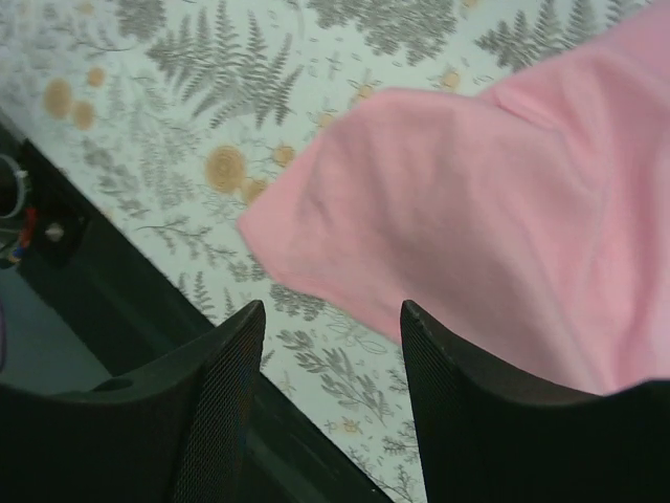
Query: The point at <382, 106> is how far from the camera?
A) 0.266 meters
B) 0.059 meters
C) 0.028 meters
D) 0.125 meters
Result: A
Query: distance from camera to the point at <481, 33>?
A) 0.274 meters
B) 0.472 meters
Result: A
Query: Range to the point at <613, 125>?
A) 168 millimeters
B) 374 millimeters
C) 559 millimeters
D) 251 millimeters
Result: D
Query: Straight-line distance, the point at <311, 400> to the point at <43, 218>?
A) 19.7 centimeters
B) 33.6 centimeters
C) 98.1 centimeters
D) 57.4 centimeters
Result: B
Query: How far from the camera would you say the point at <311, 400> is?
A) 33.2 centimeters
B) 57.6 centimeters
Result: A
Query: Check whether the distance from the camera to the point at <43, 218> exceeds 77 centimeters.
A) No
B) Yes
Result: A
